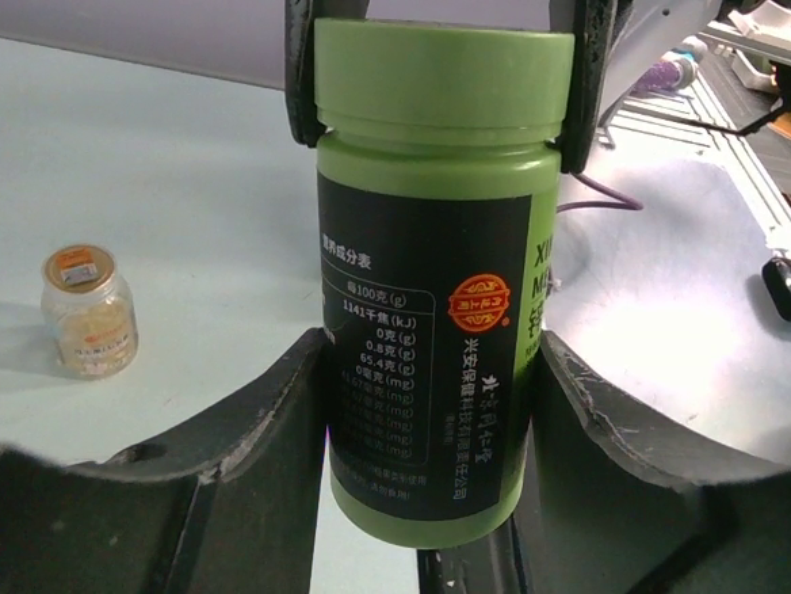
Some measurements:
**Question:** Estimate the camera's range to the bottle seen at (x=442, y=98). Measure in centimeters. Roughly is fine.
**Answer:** ~10 cm.

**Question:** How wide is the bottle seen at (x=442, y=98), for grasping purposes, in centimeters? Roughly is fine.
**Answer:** ~5 cm.

